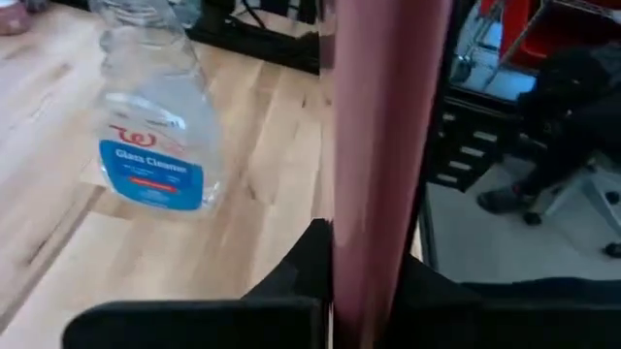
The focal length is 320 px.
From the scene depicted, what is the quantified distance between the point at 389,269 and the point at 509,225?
170.8cm

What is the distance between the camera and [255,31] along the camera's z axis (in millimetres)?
571

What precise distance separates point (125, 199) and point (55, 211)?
0.202 feet

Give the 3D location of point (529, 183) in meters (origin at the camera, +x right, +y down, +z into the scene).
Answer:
(0.985, 0.027, 1.420)

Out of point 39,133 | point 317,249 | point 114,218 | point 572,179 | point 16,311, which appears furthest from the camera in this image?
point 572,179

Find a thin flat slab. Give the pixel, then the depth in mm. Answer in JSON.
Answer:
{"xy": [383, 127], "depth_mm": 50}

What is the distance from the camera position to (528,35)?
1.847 m

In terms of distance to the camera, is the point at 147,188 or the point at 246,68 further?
the point at 246,68

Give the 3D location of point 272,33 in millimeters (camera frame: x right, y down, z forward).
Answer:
(-76, -267, 580)

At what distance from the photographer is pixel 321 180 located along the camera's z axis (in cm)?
41.8

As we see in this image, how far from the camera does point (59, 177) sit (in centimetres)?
33.2

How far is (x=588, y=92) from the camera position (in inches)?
21.34

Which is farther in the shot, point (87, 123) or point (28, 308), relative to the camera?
point (87, 123)

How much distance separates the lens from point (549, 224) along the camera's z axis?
5.073 ft

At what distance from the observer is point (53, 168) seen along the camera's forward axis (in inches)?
13.29

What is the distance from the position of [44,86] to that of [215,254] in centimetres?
32.9

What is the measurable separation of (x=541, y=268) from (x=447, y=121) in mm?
1169

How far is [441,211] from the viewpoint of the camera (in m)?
1.445
